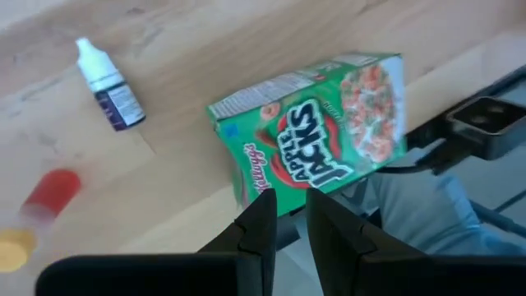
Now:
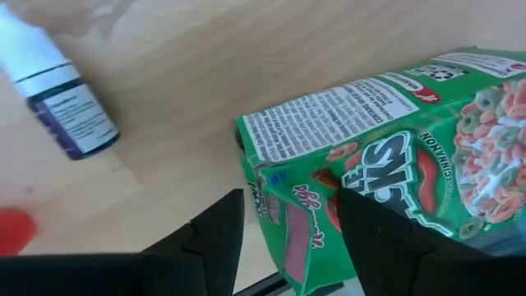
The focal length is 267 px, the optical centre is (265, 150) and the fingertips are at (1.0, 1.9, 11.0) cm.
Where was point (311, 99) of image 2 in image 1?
[251, 89]
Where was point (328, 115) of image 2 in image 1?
[260, 94]
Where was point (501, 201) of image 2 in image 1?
[378, 146]
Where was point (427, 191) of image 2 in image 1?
[334, 143]
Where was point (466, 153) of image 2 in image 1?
[350, 112]
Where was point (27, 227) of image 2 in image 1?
[75, 183]
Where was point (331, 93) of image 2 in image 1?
[263, 84]
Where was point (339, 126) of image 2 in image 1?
[266, 97]
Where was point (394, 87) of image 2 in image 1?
[302, 75]
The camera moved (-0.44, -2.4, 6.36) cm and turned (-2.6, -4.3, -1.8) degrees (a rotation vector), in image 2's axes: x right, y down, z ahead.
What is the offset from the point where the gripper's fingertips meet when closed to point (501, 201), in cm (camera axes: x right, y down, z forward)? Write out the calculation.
Match in image 1: (378, 146)
Lens distortion: small
With the camera's turn undone = (378, 146) rotated by (2.6, 4.3, 1.8) degrees = (403, 138)
Parallax in x = 403 - 501 = -98 px
Pixels from centre = 403 - 265 = 138 px
Depth = (focal length * move right - pixels from centre * move ahead) / parallax = (267 * (-0.44) - 138 * 6.36) / (-98) = (-117.48 - 877.68) / (-98) = -995.16 / (-98) = 10.2 cm
Right of the camera ~ 9.2 cm
Down from the camera ~ 2.0 cm
Offset = (right, down, depth) - fingertips = (9.2, 2.0, 10.2) - (1.0, 1.9, 11.0) = (8.2, 0.1, -0.8) cm
If I closed now, would that point be between the fingertips? no
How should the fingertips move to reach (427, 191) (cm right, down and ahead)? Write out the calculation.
Match in image 1: (334, 143)
Lens distortion: small
With the camera's turn undone = (334, 143) rotated by (2.6, 4.3, 1.8) degrees = (356, 133)
Parallax in x = 356 - 427 = -71 px
Pixels from centre = 356 - 265 = 91 px
Depth = (focal length * move right - pixels from centre * move ahead) / parallax = (267 * (-0.44) - 91 * 6.36) / (-71) = (-117.48 - 578.76) / (-71) = -696.24 / (-71) = 9.8 cm
Right of the camera = (x - centre x) * depth / focal length = (427 - 265) * 9.8 / 267 = 5.9 cm
Down from the camera = (y - centre y) * depth / focal length = (191 - 150) * 9.8 / 267 = 1.5 cm
Offset = (right, down, depth) - fingertips = (5.9, 1.5, 9.8) - (1.0, 1.9, 11.0) = (4.9, -0.4, -1.2) cm
If I closed now, would that point be between the fingertips? no
